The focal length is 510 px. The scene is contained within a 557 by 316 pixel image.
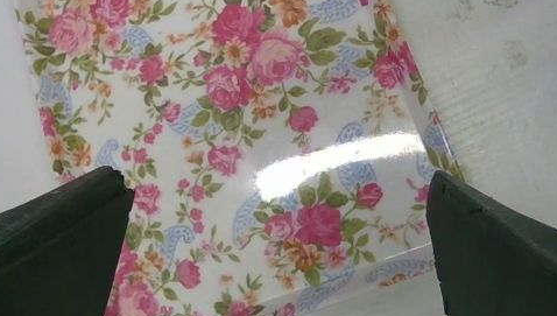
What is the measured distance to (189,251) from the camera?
0.944 feet

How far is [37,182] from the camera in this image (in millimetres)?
322

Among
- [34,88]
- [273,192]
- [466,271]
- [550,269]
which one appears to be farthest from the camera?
[34,88]

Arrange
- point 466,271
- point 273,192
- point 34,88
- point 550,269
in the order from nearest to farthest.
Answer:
point 550,269 → point 466,271 → point 273,192 → point 34,88

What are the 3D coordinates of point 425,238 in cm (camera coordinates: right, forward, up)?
(7.4, 25.4, -4.0)

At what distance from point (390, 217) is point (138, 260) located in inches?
5.73

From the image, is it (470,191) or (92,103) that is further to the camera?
(92,103)

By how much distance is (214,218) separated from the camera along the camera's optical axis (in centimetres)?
28.5

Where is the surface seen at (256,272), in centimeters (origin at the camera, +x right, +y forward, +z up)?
(-1.1, 27.6, -6.1)

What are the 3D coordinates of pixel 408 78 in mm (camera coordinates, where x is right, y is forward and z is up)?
(66, 254, 41)

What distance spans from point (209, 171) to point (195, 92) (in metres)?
0.05

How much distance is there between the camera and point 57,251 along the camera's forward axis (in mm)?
109

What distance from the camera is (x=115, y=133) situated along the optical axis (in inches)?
12.09

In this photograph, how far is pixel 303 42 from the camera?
0.917 feet

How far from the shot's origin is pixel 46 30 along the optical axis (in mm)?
328

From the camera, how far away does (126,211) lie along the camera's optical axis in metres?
0.15

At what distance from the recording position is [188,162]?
29.2 centimetres

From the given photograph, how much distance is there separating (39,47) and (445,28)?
0.817 ft

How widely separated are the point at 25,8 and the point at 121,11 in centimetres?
6.7

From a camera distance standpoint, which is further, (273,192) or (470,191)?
(273,192)

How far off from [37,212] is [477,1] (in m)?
0.23

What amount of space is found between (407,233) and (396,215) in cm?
1.1
